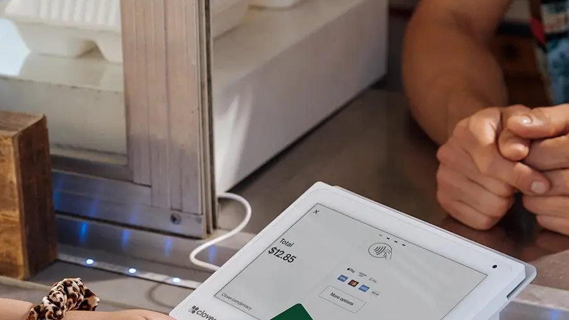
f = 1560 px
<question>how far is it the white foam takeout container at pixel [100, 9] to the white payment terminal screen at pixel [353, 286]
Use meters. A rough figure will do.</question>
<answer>I'd say 0.32 meters.</answer>
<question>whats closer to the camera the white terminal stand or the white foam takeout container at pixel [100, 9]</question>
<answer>The white terminal stand, it seems.</answer>
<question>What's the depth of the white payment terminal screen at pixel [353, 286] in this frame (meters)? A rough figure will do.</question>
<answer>1.08 meters from the camera.</answer>
